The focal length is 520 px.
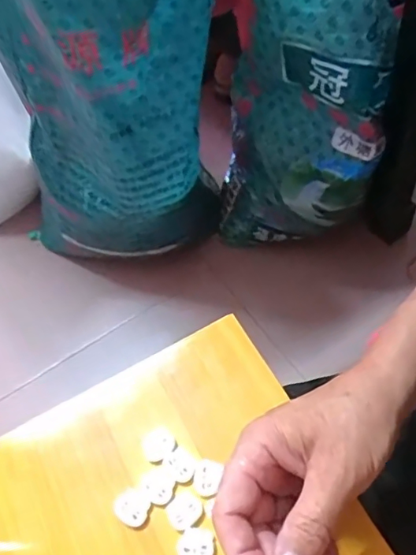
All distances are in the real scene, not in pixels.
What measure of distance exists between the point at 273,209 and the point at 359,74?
0.276 m

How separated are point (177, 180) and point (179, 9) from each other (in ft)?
0.796

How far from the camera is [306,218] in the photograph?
90.3 centimetres

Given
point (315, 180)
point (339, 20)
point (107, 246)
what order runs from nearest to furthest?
point (339, 20), point (315, 180), point (107, 246)

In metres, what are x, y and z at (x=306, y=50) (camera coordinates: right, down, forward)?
(0.132, -0.298, 0.705)

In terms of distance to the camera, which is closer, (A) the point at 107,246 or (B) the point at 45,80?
(B) the point at 45,80

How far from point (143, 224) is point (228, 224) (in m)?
0.213

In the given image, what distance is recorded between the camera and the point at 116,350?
1.027 meters

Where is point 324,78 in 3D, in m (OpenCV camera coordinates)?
(0.159, -0.267, 0.717)

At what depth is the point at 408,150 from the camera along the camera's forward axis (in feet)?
2.703

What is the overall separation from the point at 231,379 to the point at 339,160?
52.3cm

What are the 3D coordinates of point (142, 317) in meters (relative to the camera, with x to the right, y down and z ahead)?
(-0.126, 0.080, 1.016)

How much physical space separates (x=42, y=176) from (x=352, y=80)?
532mm

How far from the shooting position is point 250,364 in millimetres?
391

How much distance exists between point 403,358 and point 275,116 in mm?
597

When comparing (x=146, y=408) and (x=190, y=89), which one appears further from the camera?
(x=190, y=89)

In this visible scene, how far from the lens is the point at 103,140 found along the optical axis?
28.18 inches

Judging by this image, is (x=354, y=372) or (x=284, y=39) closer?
(x=354, y=372)

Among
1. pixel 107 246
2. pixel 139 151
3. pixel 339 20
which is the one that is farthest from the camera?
pixel 107 246

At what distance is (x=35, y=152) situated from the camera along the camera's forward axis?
0.903 m

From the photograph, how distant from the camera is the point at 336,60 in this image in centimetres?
68.7

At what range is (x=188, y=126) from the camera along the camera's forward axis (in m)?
0.770

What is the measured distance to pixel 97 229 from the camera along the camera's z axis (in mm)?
910
